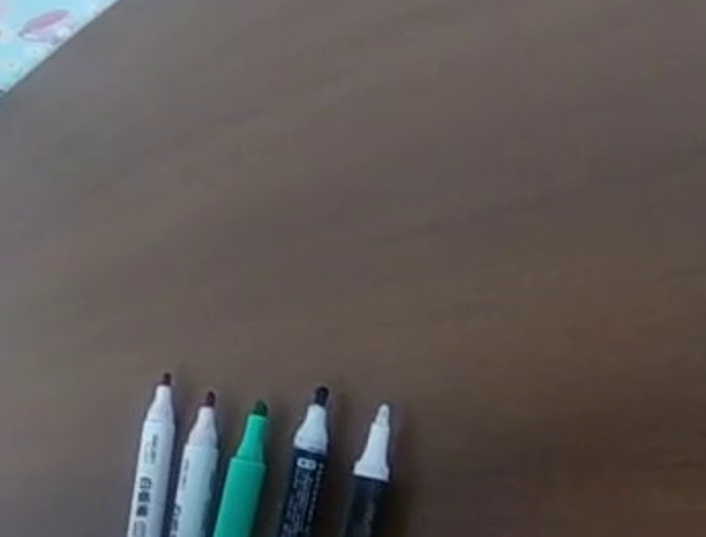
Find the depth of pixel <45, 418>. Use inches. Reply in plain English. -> Looks like 19.8 in.
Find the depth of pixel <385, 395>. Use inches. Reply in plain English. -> Looks like 12.7 in.
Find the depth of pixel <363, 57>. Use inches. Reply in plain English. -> Looks like 15.7 in.
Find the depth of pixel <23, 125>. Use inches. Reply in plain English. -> Looks like 27.3 in.
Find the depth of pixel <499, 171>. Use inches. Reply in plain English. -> Looks like 12.6 in.
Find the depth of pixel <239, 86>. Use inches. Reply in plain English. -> Looks like 18.3 in.
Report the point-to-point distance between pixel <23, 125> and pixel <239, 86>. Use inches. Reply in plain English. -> Estimated: 12.5 in.
